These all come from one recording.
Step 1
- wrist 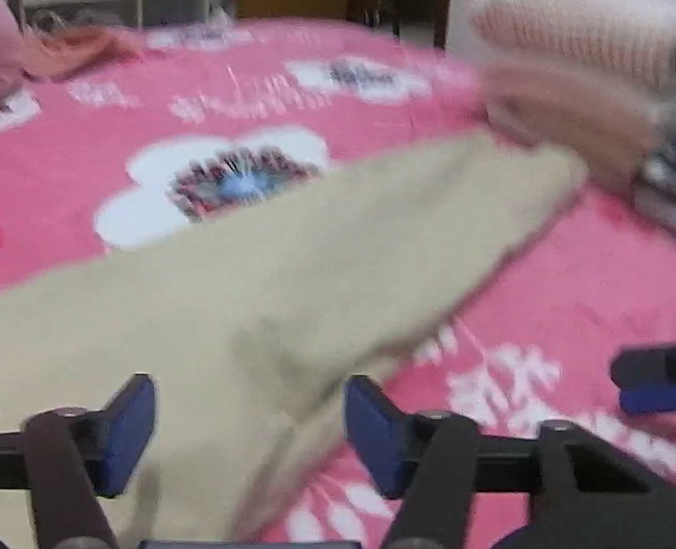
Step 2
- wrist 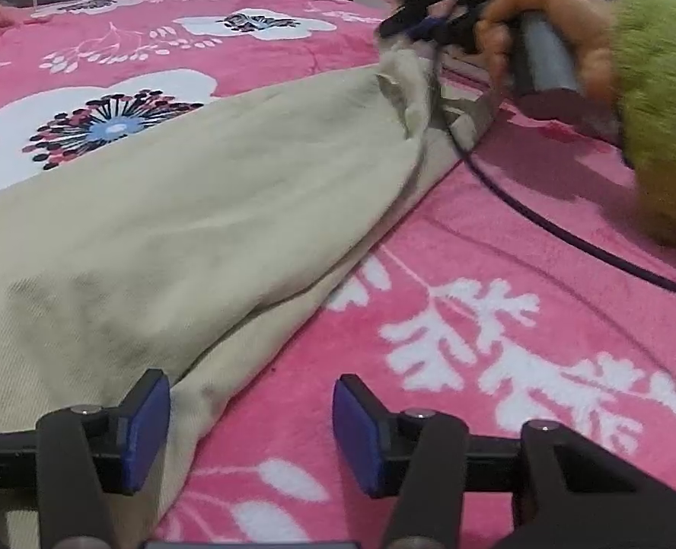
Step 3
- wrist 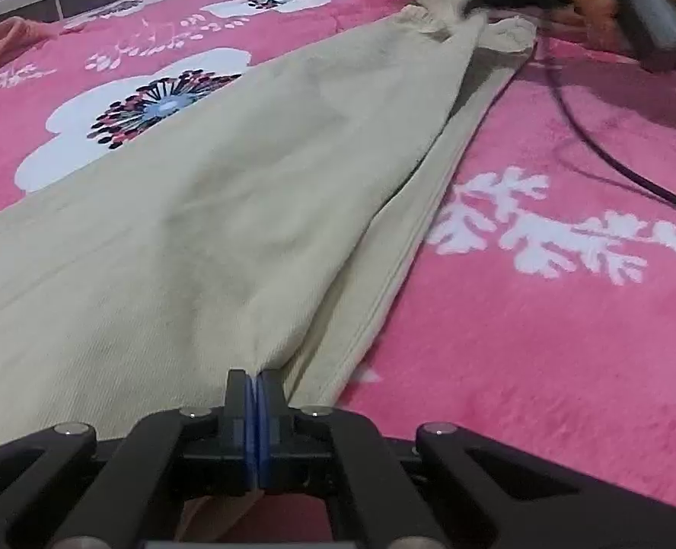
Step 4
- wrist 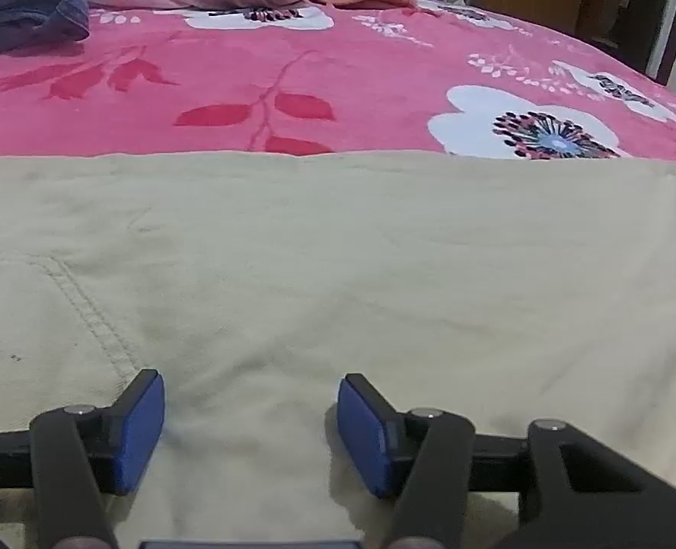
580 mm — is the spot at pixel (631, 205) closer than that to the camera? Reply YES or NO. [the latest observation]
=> YES
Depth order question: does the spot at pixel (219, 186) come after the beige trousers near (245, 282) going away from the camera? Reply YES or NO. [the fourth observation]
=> YES
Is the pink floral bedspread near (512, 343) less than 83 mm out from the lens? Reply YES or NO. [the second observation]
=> NO
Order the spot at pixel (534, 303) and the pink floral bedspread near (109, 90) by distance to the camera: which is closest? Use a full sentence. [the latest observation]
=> The nearer to the camera, of the spot at pixel (534, 303) and the pink floral bedspread near (109, 90), is the spot at pixel (534, 303).
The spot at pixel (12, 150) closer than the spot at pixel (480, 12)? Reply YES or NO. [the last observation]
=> YES
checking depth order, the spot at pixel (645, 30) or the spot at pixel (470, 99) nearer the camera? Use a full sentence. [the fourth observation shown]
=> The spot at pixel (645, 30) and the spot at pixel (470, 99) differ in depth, and the closer of them is the spot at pixel (470, 99).
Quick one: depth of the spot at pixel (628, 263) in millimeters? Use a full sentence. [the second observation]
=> The estimated depth of the spot at pixel (628, 263) from the camera is 253 mm.
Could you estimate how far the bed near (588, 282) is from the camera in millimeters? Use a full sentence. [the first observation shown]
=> Looking through the camera, the bed near (588, 282) is about 406 mm away.
